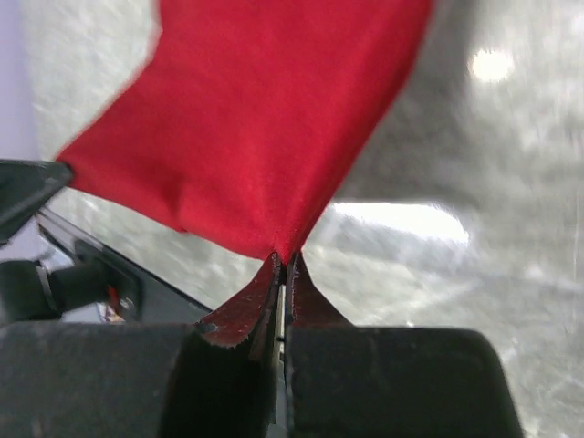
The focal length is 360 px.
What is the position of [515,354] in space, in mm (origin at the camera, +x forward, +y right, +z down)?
(192, 116, 74)

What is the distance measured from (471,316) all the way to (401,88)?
0.445ft

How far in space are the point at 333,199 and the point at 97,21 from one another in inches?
14.60

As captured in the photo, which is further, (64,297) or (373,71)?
(64,297)

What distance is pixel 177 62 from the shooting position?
0.30 metres

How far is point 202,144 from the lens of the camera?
0.900ft

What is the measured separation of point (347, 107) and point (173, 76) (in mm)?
174

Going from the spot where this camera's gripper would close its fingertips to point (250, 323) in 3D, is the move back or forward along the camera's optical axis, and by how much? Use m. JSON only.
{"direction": "back", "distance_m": 0.071}

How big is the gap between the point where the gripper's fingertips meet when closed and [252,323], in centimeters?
7.2

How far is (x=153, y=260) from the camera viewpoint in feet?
1.41

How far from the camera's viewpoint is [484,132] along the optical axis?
18.2cm

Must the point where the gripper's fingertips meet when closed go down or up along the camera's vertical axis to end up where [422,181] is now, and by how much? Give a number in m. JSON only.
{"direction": "up", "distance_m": 0.039}

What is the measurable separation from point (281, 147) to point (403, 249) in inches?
4.08

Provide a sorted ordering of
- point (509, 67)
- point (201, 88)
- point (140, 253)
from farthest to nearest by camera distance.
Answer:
point (140, 253) → point (201, 88) → point (509, 67)

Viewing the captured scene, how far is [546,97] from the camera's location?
0.535ft

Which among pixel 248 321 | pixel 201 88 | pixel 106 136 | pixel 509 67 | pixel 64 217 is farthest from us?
pixel 64 217

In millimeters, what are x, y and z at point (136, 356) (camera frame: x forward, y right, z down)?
(32, -15, 13)

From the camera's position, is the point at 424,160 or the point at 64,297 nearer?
the point at 424,160

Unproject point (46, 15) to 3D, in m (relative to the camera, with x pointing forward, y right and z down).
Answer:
(0.494, -0.353, -0.280)

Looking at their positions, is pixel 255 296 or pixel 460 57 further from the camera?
pixel 460 57

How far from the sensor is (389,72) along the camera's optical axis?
7.68 inches

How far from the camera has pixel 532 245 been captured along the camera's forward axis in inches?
6.98

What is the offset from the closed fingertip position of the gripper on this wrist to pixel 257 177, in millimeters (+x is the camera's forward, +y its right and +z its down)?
(101, -24, -46)

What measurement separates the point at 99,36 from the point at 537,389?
1.705ft

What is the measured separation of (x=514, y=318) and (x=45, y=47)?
26.07 inches

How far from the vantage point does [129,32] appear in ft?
1.22

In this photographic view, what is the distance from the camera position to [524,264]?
0.18m
